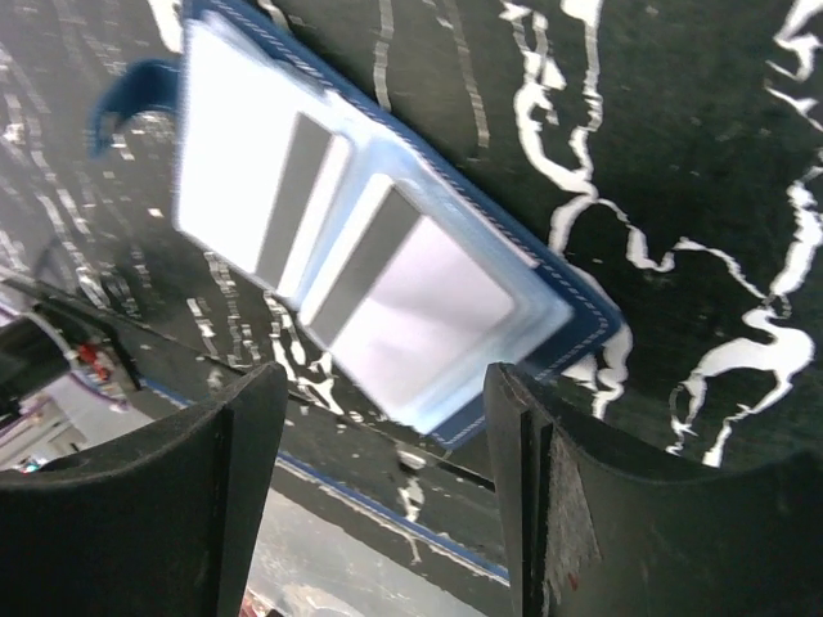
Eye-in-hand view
[request] you're the gripper. is the card holder located at 401,269 less than 20 millimetres from your fingertips? (yes/no)
[reply] no
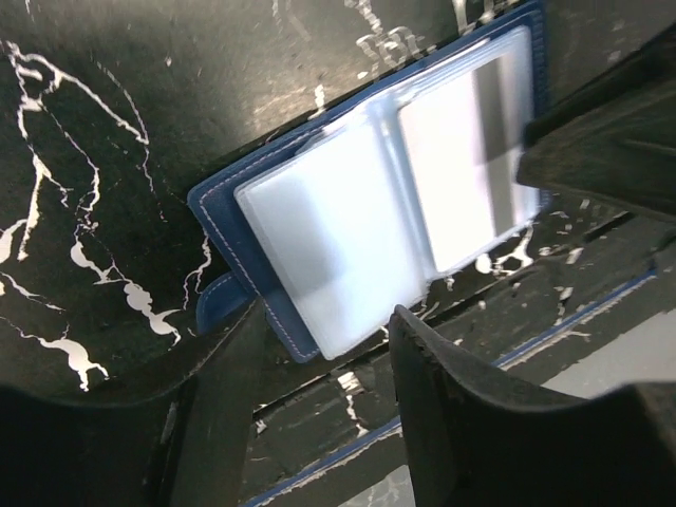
[request] you're the gripper. is the navy-blue bifold card holder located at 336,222 less than 86 millimetres from your fingertips? (yes/no)
[reply] yes
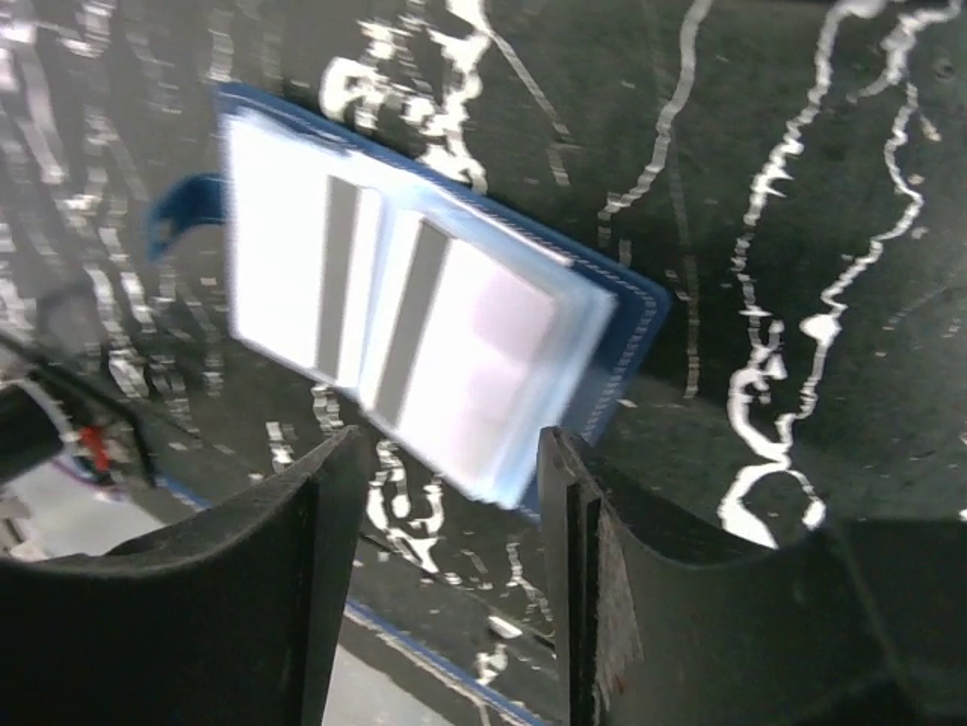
[request] you're the gripper. is the card holder located at 475,331 less than 20 millimetres from your fingertips? (yes/no)
[reply] no
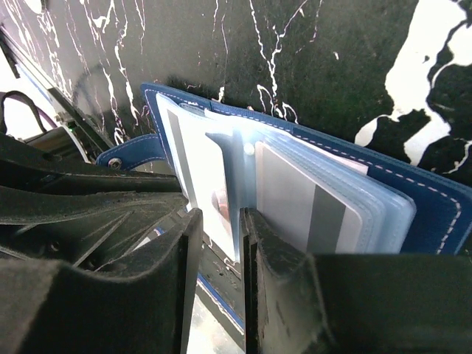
[request] you're the gripper. is the navy-blue bifold card holder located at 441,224 less than 200 millimetres from your fingertips? (yes/no)
[reply] yes
